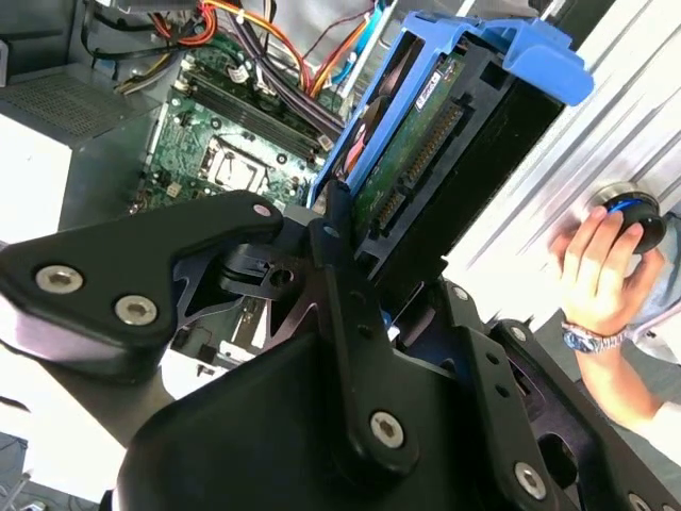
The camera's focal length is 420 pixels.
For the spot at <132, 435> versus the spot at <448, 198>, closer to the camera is the spot at <132, 435>.
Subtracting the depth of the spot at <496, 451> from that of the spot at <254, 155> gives 37.2 centimeters.
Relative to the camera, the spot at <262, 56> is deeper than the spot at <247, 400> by 26.9 centimeters.
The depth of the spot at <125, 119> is 37.1 centimeters.
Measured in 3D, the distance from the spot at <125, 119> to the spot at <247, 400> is 38.0 centimeters.
